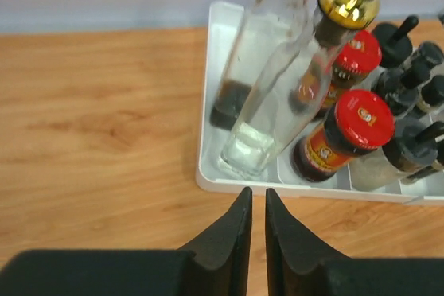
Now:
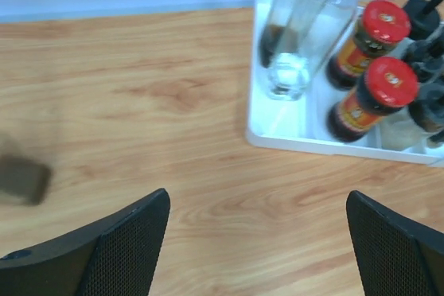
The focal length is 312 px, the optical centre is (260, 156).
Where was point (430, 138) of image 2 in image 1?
[406, 177]
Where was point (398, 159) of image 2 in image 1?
[370, 199]
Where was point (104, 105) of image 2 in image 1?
[14, 145]
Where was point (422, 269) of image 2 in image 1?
on the gripper
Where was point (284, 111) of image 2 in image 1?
hidden
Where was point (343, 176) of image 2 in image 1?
[311, 221]
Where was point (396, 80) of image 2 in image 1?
[370, 117]
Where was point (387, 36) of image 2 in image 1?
[357, 64]
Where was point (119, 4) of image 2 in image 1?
[42, 20]
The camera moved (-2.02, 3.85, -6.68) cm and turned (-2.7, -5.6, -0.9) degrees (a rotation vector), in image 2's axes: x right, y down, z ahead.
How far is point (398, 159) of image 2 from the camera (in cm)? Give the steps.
In image 1: (370, 199)
Lens distortion: small
With the camera's turn undone = (370, 199) rotated by (2.7, 5.6, 0.9) degrees = (404, 188)
Shift in y = 188 - 159 = 29 px
Pixels from centre = 188 - 156 = 32 px
Depth = (focal length · move down - pixels from centre · move ahead) / shift = (312 · 3.85 - 32 · (-6.68)) / 29 = (1201.2 - (-213.76)) / 29 = 1414.96 / 29 = 48.8 cm
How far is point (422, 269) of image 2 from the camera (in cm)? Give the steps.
In image 1: it moves with the camera, so can't triangulate
Depth ≈ 8.2 cm
